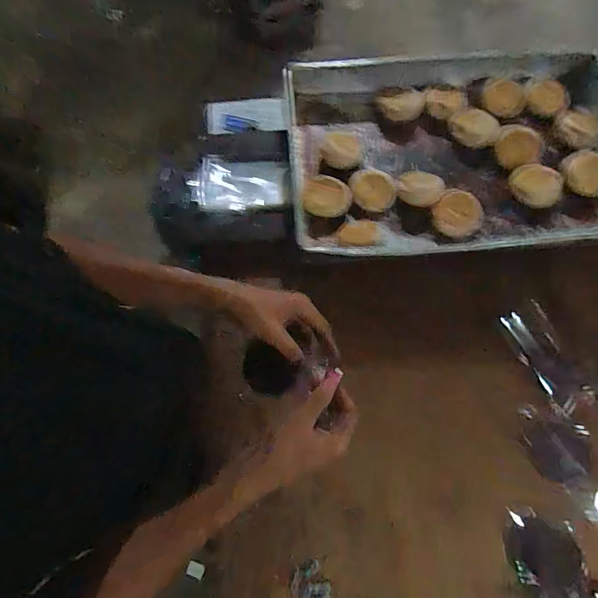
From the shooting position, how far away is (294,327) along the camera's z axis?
1.562ft

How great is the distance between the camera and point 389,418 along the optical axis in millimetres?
625

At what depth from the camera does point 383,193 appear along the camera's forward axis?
687 mm

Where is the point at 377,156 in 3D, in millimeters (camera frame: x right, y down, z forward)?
(157, -285, 758)

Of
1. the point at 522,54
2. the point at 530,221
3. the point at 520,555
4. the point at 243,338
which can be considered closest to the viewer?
the point at 243,338

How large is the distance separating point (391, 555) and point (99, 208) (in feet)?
2.438

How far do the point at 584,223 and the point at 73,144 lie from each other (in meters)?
0.908

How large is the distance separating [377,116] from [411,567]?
791mm

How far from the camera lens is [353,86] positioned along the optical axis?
748 mm

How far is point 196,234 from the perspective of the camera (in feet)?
2.304

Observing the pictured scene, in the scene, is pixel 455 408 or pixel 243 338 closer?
pixel 243 338

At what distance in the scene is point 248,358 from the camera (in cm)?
47.9

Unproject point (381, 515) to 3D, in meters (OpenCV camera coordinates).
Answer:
(0.128, 0.335, 0.587)

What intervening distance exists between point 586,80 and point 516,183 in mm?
332

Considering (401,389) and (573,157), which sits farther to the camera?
(573,157)

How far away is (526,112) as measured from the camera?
0.774m

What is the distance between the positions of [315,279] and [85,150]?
1.542 ft

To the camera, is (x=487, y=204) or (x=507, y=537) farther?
(x=487, y=204)

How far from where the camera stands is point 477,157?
2.393ft

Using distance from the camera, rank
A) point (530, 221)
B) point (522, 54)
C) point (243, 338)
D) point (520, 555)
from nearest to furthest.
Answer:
1. point (243, 338)
2. point (520, 555)
3. point (530, 221)
4. point (522, 54)

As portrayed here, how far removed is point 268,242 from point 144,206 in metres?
0.234

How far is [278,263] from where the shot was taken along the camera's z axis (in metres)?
0.688

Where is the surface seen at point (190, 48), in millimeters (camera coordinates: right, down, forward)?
(-228, -527, 797)
